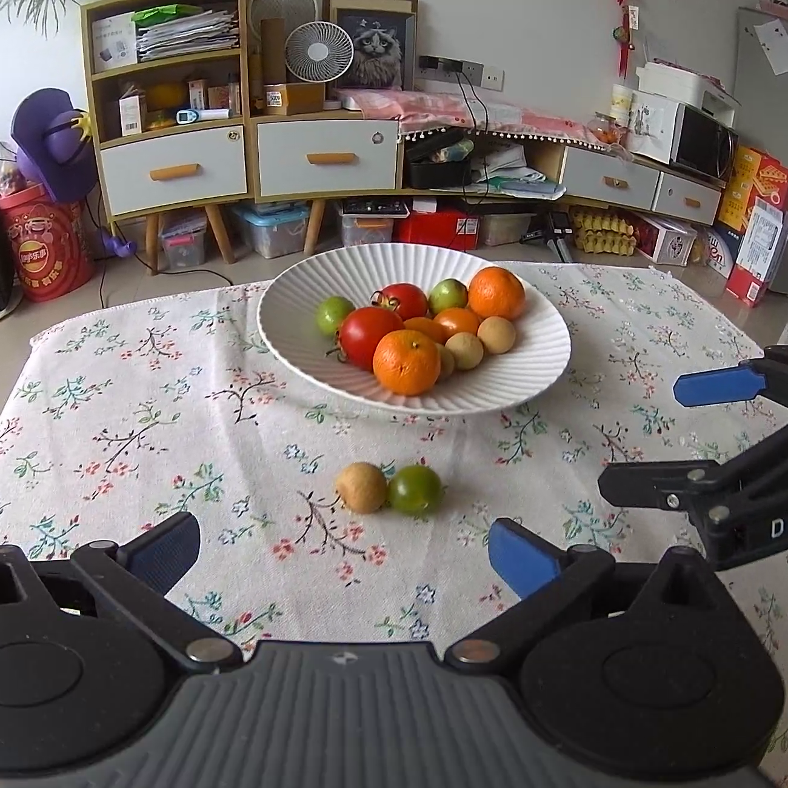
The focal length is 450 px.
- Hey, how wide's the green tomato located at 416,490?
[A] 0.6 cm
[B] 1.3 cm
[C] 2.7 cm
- [C]
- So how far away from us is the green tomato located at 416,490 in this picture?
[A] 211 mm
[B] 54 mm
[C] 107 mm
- [A]
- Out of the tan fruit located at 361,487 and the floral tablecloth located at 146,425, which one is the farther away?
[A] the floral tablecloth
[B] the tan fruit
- [A]
